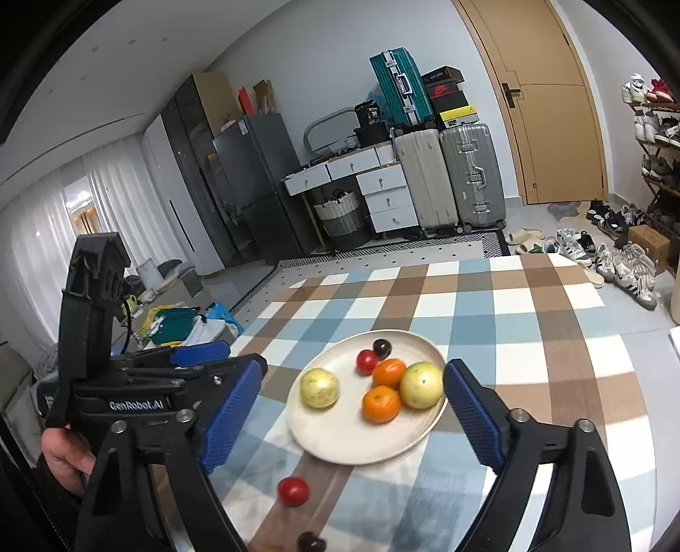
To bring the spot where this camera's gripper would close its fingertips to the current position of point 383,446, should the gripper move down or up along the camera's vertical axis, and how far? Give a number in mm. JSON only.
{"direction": "down", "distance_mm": 117}

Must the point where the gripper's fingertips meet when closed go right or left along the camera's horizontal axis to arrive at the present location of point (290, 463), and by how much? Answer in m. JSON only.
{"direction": "left", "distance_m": 0.070}

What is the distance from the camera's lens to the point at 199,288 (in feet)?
5.52

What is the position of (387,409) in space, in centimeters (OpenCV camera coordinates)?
(3.5, 11.5, 24.0)

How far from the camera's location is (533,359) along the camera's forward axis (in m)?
0.25

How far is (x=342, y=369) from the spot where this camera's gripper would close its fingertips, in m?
0.23

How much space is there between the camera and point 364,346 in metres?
0.36

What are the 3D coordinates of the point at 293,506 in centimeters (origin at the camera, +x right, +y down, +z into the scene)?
(-5.8, 21.1, 19.0)

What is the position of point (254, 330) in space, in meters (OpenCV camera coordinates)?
(-0.210, 0.079, 0.532)

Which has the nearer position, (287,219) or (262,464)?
(262,464)

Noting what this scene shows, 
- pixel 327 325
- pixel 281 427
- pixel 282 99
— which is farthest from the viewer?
pixel 282 99

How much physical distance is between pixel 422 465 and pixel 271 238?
2.43 m

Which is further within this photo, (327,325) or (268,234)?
(268,234)

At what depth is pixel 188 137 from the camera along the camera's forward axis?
2.05 metres

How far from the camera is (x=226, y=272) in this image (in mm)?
3056

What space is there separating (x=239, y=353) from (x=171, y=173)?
3211 mm

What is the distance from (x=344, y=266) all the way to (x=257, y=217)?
1.03 m

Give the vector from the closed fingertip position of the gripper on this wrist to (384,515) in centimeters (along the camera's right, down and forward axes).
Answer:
(2.7, 15.6, 3.5)

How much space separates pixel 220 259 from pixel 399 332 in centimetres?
319.2

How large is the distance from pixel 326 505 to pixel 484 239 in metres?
1.85

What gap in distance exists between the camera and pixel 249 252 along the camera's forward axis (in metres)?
2.79

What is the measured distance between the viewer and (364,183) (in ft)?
6.20

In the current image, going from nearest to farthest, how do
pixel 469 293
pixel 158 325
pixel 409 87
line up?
pixel 469 293 < pixel 158 325 < pixel 409 87

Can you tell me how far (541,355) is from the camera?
0.24 m

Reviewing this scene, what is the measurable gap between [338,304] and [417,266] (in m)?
0.19

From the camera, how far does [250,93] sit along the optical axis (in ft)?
6.51
